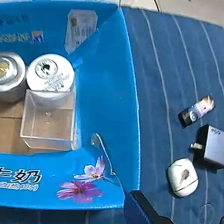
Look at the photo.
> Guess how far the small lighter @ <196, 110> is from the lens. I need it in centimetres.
38.2
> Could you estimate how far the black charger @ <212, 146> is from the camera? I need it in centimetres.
34.9
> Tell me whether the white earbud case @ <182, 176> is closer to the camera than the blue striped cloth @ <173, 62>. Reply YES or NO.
YES.
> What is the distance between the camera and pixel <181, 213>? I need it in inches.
13.2
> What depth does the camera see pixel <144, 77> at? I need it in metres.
0.390
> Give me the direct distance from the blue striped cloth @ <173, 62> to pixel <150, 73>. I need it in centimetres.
5.7
